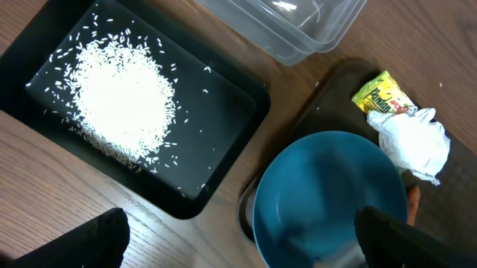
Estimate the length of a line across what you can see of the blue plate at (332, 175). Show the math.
Actual span ≈ 19.5 cm
Edge pixels: (253, 229), (390, 161)
Span in pixels = √((390 - 253)² + (229 - 161)²) = 153 px
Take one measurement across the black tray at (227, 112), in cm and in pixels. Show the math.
Actual span ≈ 28.6 cm
Edge pixels: (26, 27), (236, 158)
Span in pixels = √((236 - 26)² + (158 - 27)²) = 248 px
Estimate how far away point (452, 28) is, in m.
0.387
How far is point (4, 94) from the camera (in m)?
0.276
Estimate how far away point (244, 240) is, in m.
0.327
